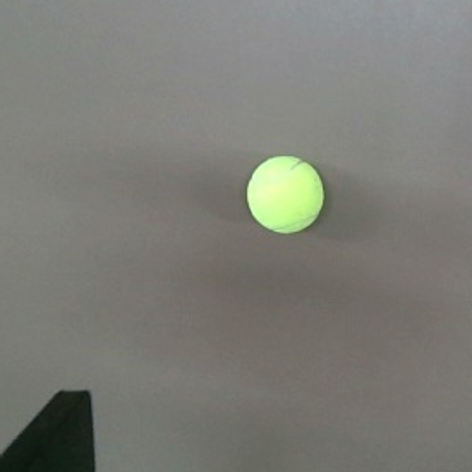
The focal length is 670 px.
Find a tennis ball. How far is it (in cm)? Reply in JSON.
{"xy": [284, 186], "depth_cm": 55.4}
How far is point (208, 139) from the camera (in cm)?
59.9
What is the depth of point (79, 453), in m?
0.15
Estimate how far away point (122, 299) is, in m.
0.62
